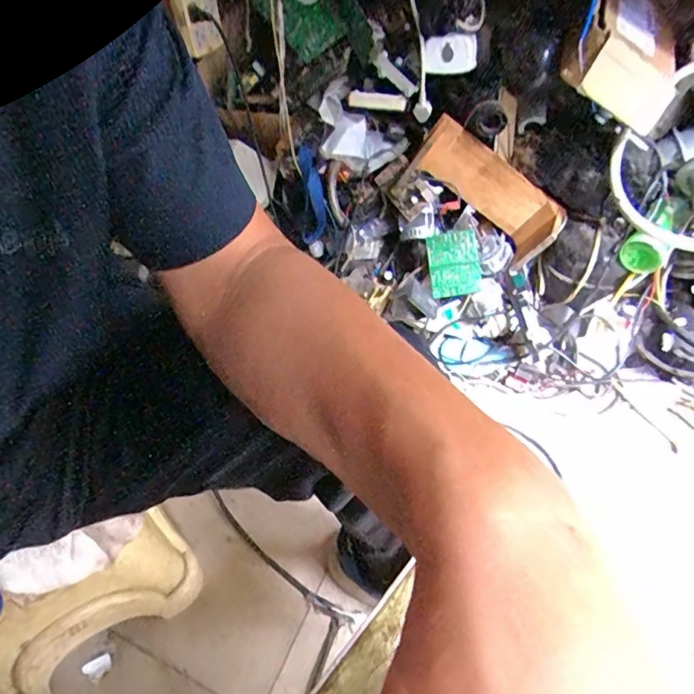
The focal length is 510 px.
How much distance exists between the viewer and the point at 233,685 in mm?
668

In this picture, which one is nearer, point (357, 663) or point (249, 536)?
point (357, 663)

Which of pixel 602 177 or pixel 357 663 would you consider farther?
pixel 602 177

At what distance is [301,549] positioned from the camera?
2.548 ft

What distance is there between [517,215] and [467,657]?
1004 millimetres

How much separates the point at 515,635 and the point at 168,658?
0.738m

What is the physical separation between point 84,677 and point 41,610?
0.170 meters

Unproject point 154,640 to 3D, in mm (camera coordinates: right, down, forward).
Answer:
(-267, 406, 702)

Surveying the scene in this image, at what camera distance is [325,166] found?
38.74 inches

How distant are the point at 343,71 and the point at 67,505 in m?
0.865

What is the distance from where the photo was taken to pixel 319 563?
0.759m

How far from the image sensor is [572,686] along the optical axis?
10.3 cm

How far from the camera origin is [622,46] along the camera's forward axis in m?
0.736

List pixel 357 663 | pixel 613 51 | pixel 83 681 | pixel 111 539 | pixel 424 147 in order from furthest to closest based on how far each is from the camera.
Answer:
pixel 424 147
pixel 613 51
pixel 83 681
pixel 111 539
pixel 357 663

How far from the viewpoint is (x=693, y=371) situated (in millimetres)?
887

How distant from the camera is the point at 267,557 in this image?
0.774 metres

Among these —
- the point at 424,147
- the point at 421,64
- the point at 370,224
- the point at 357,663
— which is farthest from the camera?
the point at 370,224

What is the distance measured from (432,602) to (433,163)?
1003 mm

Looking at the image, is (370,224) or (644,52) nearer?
(644,52)

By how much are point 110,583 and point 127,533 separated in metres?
0.092

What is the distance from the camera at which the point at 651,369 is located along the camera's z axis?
0.928m

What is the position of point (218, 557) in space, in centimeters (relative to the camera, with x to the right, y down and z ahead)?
(-19.7, 32.3, 77.7)

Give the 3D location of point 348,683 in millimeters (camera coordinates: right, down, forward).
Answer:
(1, 178, 268)
